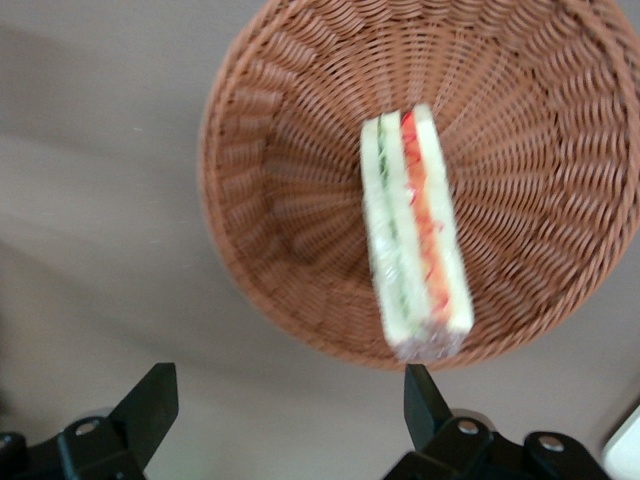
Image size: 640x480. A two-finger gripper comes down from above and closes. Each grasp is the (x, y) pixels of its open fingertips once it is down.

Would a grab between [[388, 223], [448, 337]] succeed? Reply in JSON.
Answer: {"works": false, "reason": "slips"}

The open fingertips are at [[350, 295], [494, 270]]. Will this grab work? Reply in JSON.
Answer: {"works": true}

